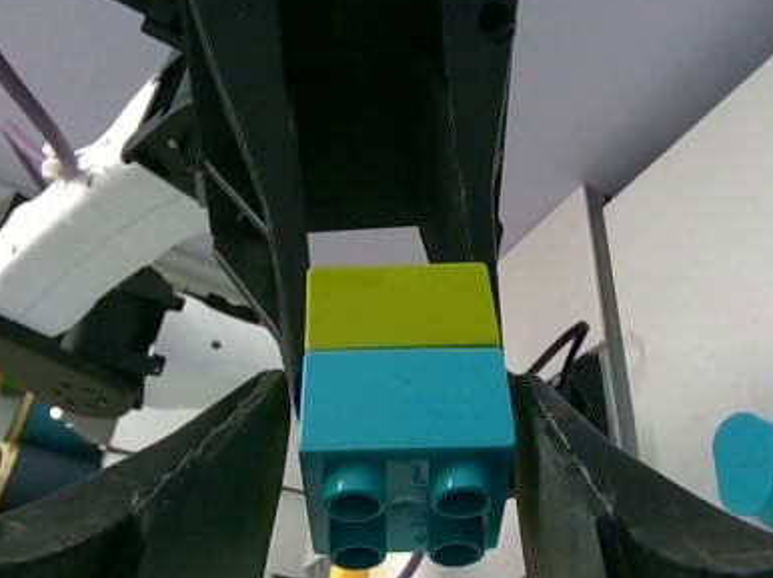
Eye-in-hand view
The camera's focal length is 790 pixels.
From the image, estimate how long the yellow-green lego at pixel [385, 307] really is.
31 millimetres
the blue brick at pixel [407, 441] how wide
30 millimetres
